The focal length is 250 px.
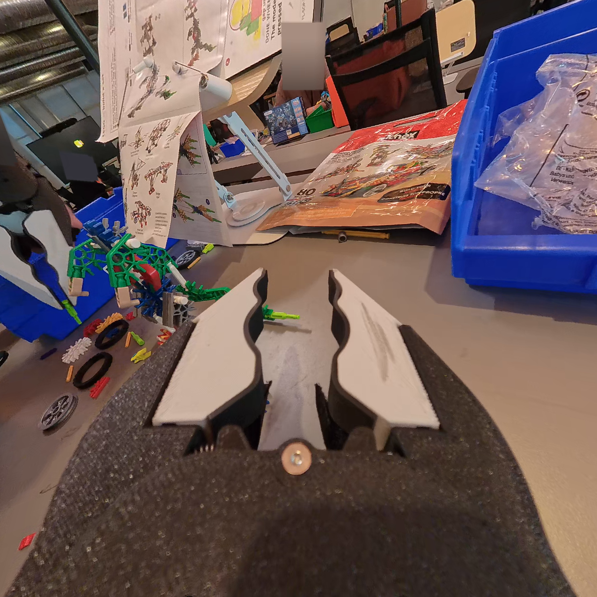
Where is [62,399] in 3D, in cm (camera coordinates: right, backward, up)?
(-26.0, -27.6, -11.1)

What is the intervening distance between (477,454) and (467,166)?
0.535 feet

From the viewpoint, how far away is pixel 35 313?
0.345 m

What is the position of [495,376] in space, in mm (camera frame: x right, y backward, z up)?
(116, -148, -46)

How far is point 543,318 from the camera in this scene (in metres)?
0.159

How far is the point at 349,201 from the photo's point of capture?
0.309 meters

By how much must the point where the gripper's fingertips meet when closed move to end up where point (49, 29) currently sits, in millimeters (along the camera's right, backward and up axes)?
(-4048, -3915, 4350)

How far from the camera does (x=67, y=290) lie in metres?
0.263

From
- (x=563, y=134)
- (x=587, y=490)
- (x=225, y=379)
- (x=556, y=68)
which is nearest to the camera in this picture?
(x=225, y=379)

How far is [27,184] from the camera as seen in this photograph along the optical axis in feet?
0.824

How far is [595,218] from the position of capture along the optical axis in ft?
0.494

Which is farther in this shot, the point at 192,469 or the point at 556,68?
the point at 556,68

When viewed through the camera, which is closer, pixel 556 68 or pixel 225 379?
pixel 225 379

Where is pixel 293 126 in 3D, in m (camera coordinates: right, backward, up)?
(-0.034, -1.875, 1.291)

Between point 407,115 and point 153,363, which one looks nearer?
point 153,363

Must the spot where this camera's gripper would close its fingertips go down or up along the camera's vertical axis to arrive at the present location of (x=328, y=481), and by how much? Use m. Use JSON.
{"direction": "down", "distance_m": 0.050}

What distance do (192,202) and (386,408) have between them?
34.3 centimetres

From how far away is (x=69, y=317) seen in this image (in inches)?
14.94

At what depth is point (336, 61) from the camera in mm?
1076

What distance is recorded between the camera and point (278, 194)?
44.3cm

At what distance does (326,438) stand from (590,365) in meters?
0.150

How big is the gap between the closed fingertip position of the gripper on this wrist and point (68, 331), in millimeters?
425

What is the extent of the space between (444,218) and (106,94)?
55.0cm

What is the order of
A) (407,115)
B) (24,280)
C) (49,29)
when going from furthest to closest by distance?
1. (49,29)
2. (407,115)
3. (24,280)

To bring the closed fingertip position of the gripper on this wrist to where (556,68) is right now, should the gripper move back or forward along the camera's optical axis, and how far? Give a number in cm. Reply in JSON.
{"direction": "forward", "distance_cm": 4.5}

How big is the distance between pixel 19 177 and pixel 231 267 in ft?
0.728

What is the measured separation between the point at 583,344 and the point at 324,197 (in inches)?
11.94
